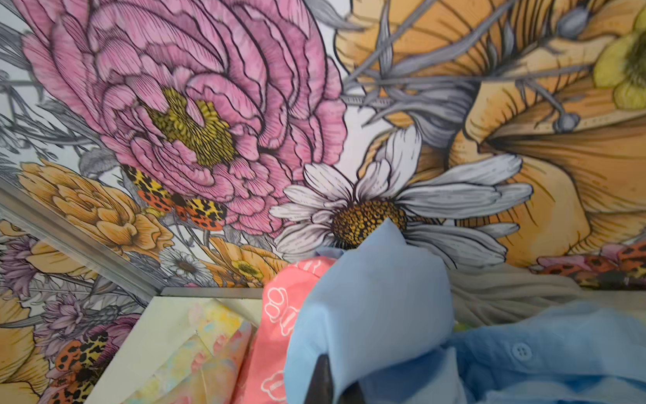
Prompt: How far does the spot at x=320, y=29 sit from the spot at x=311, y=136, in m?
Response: 0.088 meters

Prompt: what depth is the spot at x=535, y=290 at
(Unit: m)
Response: 0.267 meters

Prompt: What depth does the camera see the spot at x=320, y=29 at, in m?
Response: 0.200 meters

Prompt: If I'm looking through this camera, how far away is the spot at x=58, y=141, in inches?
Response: 15.0 inches

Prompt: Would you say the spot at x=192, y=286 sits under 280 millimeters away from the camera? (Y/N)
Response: N

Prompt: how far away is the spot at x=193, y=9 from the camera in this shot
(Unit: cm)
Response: 21.7 centimeters

